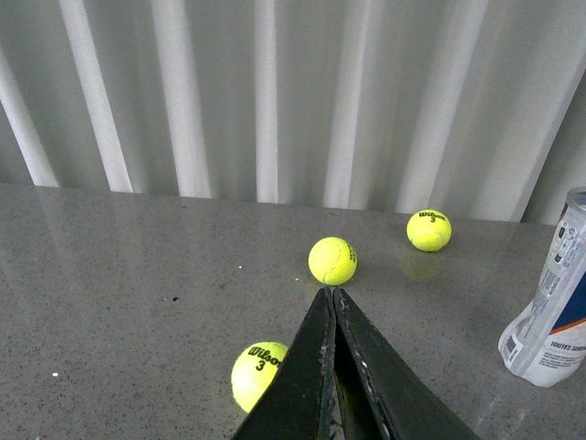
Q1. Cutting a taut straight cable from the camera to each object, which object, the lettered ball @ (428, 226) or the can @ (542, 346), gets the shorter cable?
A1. the can

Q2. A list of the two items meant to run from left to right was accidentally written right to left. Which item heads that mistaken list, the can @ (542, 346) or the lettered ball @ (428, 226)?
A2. the can

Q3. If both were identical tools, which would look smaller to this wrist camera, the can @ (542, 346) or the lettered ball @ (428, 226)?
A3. the lettered ball

